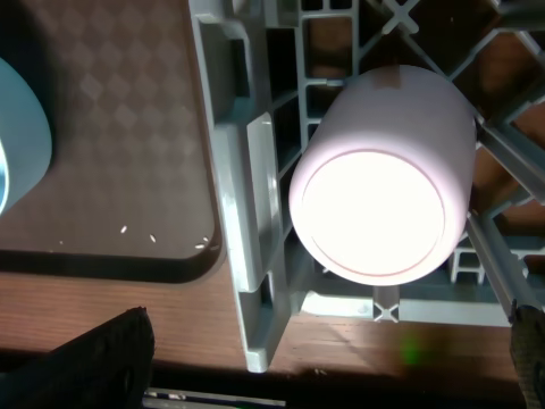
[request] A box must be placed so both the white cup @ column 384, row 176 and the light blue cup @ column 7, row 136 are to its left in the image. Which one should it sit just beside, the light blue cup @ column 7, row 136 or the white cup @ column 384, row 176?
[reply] the white cup
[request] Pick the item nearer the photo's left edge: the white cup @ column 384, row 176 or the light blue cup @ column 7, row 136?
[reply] the light blue cup
